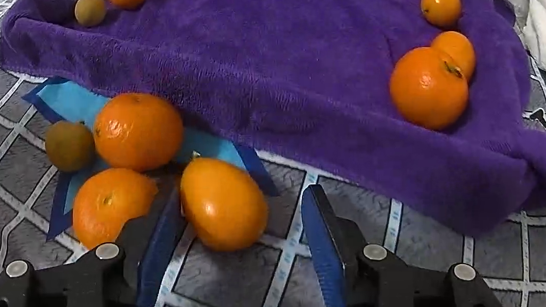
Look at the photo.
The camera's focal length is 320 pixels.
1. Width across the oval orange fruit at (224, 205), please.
It's about 0.029 m across.
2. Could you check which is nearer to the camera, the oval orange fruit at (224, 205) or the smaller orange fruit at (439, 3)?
The oval orange fruit, by the look of it.
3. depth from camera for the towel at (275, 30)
I'd say 0.198 m.
